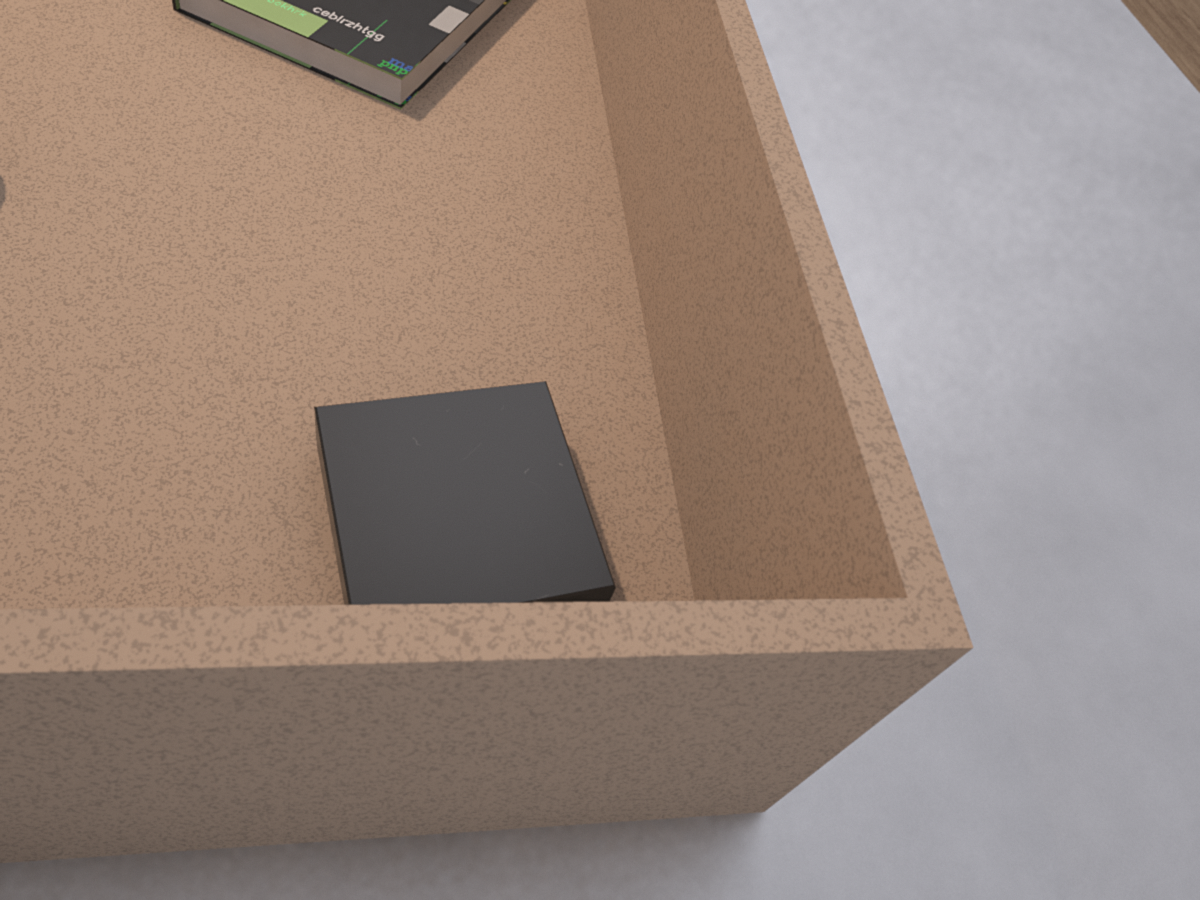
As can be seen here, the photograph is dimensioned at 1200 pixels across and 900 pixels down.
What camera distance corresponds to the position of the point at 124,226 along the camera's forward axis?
13.97 inches

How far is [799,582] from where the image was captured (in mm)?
235

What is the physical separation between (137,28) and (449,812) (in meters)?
0.373

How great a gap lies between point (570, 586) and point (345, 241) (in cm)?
17.9

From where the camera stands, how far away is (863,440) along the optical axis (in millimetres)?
209

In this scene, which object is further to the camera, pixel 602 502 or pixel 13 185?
pixel 13 185

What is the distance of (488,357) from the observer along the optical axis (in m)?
0.354

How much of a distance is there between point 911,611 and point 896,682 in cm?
1.9

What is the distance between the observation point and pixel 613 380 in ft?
1.181

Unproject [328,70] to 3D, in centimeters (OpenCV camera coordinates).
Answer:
(-12.3, -17.1, 42.9)

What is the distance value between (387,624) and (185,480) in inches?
6.62

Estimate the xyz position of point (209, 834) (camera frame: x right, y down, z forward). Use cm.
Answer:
(-9.6, 9.5, 23.3)

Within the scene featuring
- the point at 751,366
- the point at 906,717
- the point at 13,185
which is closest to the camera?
the point at 751,366

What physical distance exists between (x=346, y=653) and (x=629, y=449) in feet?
0.640

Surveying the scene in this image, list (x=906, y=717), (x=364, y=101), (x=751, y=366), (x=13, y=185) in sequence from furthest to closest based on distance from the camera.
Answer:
1. (x=364, y=101)
2. (x=13, y=185)
3. (x=906, y=717)
4. (x=751, y=366)

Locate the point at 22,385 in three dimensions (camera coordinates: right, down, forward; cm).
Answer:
(-18.7, -2.1, 30.8)

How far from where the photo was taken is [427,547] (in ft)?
0.914

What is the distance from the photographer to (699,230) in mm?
317

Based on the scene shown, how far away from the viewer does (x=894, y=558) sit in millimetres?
193

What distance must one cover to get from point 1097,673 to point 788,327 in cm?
18.7

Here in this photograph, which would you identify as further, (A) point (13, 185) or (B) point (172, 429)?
(A) point (13, 185)

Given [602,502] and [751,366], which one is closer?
[751,366]

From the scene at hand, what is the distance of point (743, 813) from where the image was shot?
0.278 metres
